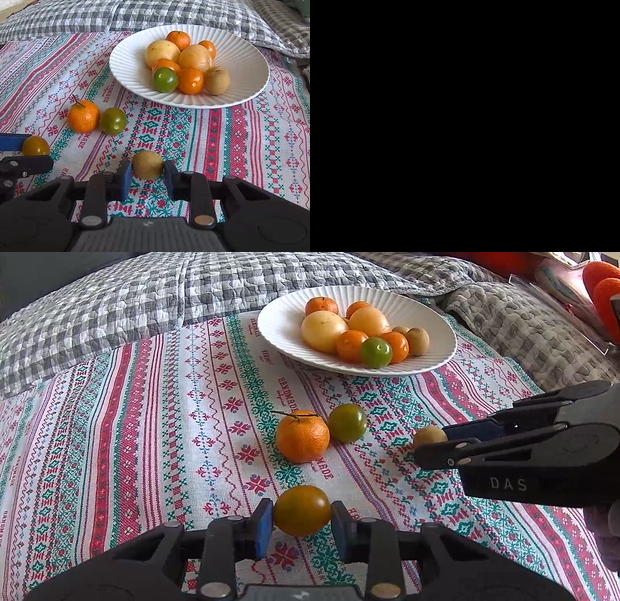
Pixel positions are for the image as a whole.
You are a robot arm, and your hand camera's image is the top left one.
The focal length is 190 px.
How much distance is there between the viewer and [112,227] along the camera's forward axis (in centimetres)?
5.4

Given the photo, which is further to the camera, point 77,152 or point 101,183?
point 77,152

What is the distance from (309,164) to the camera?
15.5cm

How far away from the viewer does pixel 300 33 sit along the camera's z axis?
281mm

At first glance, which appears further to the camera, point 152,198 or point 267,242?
point 152,198

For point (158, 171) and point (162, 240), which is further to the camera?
point (158, 171)

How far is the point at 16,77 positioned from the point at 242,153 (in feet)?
1.33

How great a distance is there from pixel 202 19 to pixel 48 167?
35.2 centimetres

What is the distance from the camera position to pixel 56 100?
0.795 feet

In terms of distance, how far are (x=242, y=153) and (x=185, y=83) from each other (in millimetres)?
94

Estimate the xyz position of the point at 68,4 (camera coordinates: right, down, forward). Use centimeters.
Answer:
(-23.4, -33.2, 40.8)

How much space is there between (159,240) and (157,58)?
0.22 metres

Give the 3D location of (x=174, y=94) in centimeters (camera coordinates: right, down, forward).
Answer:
(2.2, -3.4, 20.2)

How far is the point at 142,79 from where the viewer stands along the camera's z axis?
0.22m

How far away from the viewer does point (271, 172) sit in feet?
0.52

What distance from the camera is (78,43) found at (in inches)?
14.11

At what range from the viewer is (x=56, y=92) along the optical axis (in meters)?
0.25

